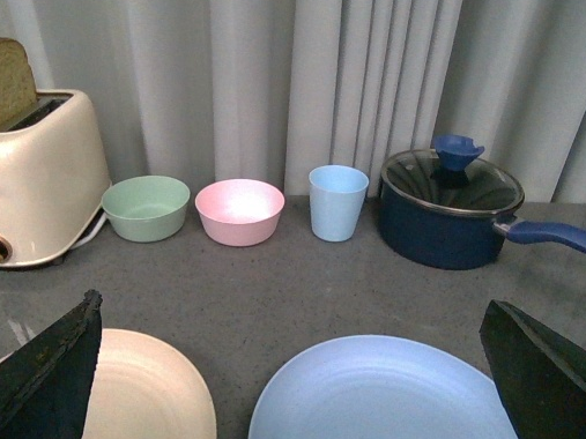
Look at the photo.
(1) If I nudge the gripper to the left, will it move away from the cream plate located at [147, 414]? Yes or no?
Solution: No.
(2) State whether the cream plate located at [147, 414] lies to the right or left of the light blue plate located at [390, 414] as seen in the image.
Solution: Left.
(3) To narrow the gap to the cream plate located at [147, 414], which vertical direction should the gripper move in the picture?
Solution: Down.
